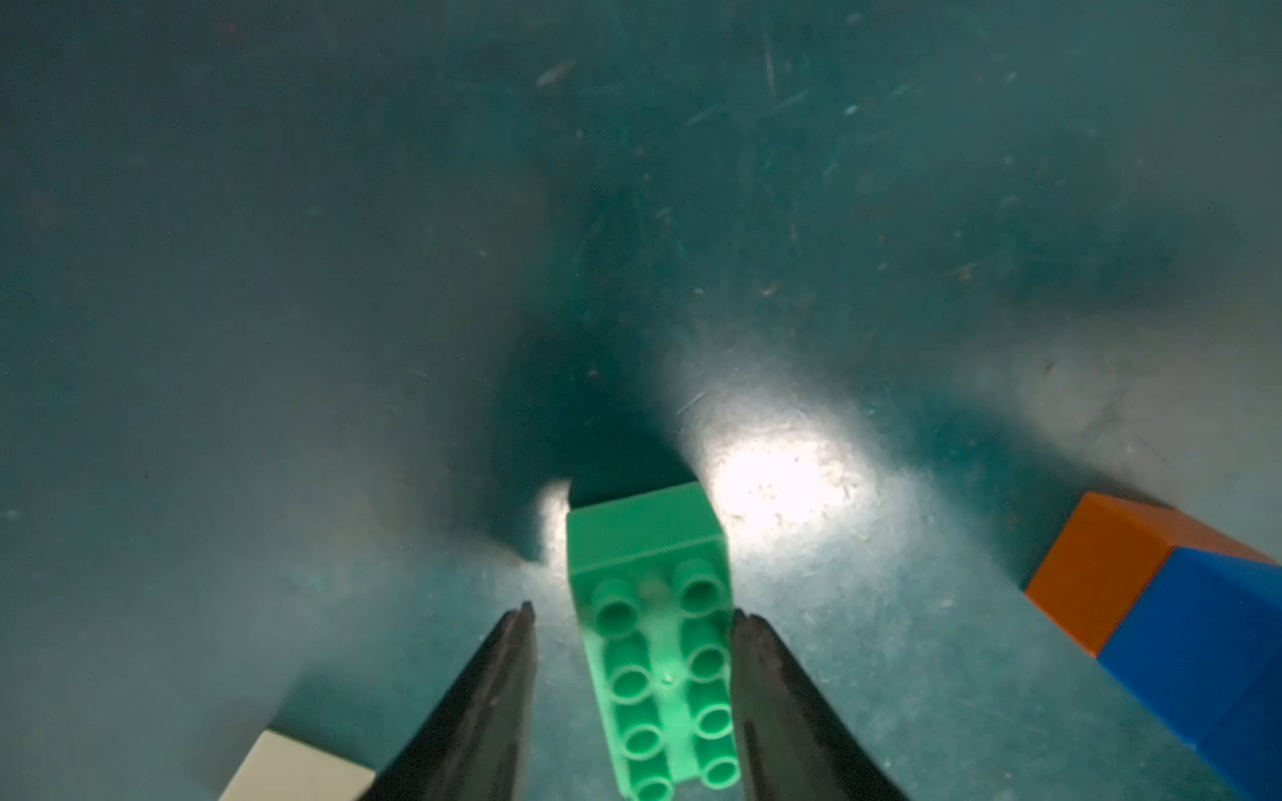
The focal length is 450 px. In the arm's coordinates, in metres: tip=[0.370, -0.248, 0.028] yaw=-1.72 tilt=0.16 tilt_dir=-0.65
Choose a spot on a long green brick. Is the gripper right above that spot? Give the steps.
Long green brick: pixel (655, 666)
Spot straight below the gripper: (637, 643)
Offset right in the picture ≈ 0.004 m
Offset up in the picture ≈ 0.003 m
Picture right, in the arm's axes = (cos(yaw), sin(yaw)) = (cos(-1.72), sin(-1.72)) = (-0.149, -0.989)
Picture up, in the arm's axes = (-sin(yaw), cos(yaw)) = (0.989, -0.149)
Move = offset right × picture right + offset up × picture up = 0.004 × (-0.149, -0.989) + 0.003 × (0.989, -0.149) = (0.002, -0.004) m
Target = tip + move = (0.370, -0.248) + (0.002, -0.004) = (0.372, -0.252) m
Distance to move = √(0.002² + (-0.004)²) = 0.004 m
Lined up (within 0.02 m)? 0.004 < 0.02, so yes
